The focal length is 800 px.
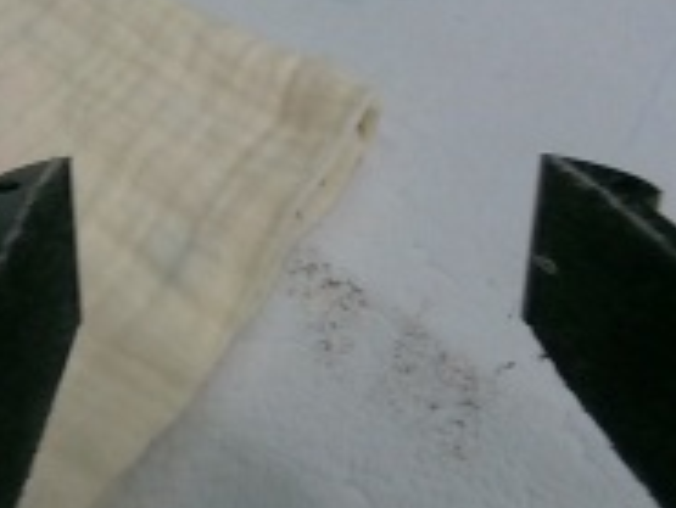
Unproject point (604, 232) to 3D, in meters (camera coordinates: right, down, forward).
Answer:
(0.028, -0.003, 0.091)

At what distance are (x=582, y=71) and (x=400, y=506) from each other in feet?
0.473

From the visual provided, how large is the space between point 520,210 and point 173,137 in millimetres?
88

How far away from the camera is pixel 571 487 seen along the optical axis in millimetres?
165

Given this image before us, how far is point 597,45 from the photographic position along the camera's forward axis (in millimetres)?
248

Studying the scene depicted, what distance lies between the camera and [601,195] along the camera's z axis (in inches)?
3.62

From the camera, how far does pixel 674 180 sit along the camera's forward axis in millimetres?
220

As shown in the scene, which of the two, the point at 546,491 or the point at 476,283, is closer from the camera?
the point at 546,491

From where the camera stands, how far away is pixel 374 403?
165 millimetres

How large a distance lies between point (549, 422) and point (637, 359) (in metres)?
0.089

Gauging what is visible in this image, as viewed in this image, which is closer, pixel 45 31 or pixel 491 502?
pixel 491 502

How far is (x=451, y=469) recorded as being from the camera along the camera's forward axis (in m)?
0.161

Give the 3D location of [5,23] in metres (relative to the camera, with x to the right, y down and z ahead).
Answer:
(-0.091, -0.063, 0.204)

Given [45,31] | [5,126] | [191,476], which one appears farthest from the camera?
[45,31]

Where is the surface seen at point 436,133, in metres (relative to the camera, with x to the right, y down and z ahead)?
(0.025, -0.032, 0.213)

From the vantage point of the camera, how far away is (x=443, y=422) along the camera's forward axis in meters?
0.166

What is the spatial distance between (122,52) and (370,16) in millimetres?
76

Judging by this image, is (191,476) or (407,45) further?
(407,45)

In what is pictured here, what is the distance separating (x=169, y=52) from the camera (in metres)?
0.208

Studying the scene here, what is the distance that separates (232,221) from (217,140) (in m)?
0.025

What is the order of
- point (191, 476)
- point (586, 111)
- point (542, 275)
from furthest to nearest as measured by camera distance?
point (586, 111), point (191, 476), point (542, 275)

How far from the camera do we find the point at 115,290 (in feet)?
0.545

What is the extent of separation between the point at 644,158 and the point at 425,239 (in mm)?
71
